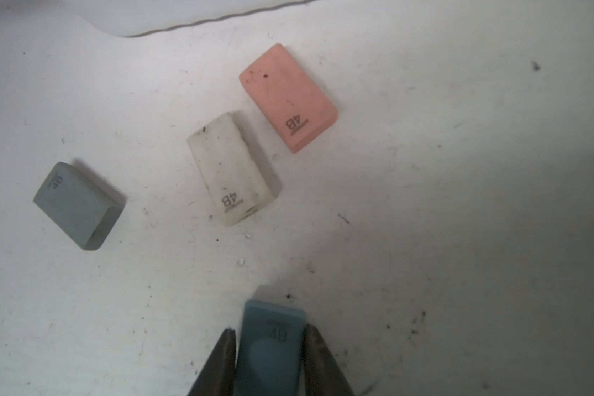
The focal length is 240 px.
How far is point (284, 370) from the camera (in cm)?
8.8
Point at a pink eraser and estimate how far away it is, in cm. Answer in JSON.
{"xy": [288, 97], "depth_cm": 10.7}
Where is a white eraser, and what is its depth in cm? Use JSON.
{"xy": [231, 169], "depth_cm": 10.7}
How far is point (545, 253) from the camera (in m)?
0.087
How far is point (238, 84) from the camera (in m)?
0.124
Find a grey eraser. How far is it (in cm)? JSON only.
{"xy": [79, 206], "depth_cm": 12.0}
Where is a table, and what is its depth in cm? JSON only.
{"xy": [442, 177], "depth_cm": 9.8}
